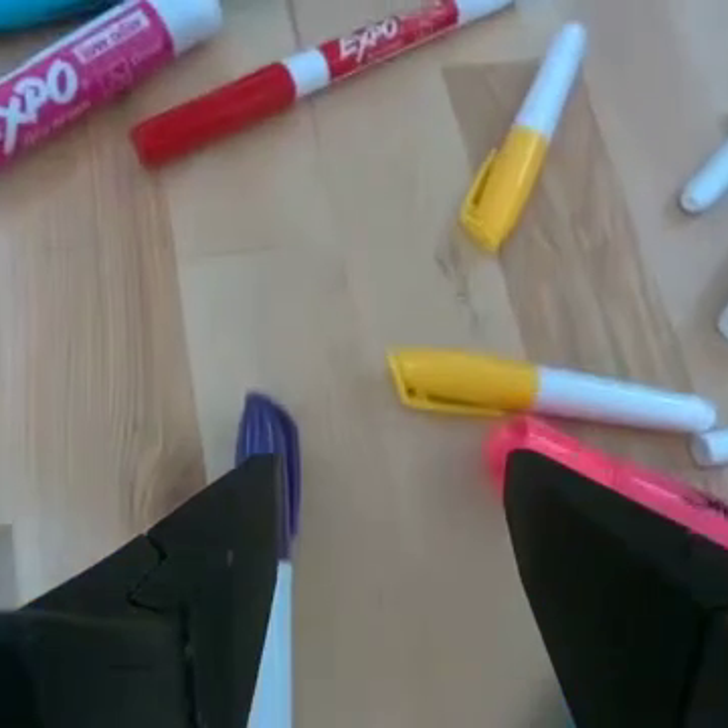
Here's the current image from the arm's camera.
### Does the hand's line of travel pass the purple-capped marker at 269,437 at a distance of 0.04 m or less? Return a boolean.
True

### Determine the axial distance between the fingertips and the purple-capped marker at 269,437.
About 38 mm

